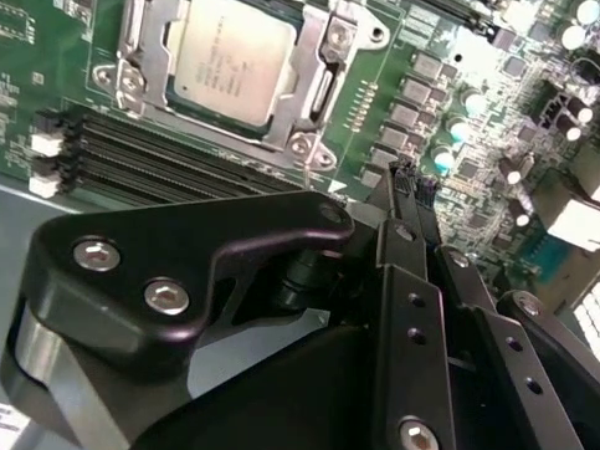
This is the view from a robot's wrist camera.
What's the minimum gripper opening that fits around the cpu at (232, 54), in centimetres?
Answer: 3.8cm
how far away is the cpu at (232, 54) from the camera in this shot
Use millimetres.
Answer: 181mm
